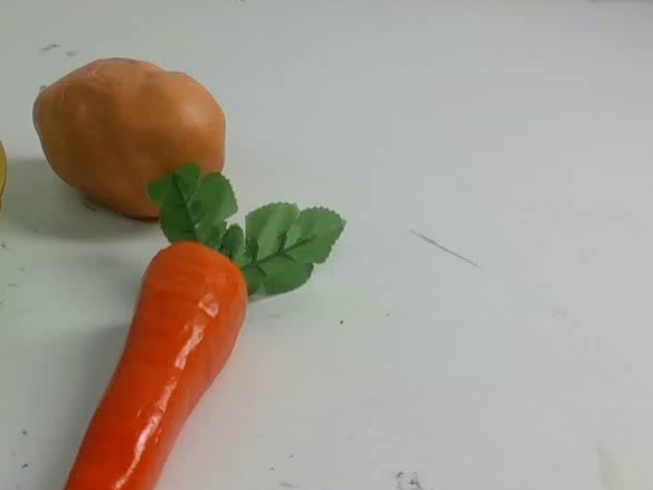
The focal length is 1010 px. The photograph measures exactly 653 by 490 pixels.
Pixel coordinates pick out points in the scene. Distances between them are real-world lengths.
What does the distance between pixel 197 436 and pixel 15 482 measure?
0.061 m

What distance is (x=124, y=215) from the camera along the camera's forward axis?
46.2cm

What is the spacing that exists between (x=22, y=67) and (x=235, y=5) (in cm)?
17.2

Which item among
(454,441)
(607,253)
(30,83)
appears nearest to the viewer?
(454,441)

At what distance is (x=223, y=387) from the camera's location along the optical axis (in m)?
0.364

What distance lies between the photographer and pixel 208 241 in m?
0.398

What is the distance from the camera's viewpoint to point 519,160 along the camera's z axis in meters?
0.531

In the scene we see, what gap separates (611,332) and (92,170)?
0.228 metres

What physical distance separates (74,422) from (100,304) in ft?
0.235

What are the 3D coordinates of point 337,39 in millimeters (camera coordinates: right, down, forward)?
(7, -133, 669)

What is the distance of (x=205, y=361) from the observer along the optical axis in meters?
0.343

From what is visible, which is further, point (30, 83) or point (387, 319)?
point (30, 83)

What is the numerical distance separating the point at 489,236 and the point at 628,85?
0.208 m

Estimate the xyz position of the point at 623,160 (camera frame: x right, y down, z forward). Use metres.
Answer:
(0.152, -0.043, 0.533)

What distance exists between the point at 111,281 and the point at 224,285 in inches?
3.13

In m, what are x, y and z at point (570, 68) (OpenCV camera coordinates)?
(0.149, -0.107, 0.638)

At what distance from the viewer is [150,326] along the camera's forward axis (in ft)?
1.116

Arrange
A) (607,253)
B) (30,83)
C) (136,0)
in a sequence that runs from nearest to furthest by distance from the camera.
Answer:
(607,253) < (30,83) < (136,0)

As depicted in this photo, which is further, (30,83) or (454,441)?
(30,83)

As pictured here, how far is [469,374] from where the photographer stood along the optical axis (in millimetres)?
378

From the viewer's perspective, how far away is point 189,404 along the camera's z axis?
33.3 cm

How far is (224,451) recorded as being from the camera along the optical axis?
336 mm

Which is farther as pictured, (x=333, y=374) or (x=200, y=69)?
(x=200, y=69)
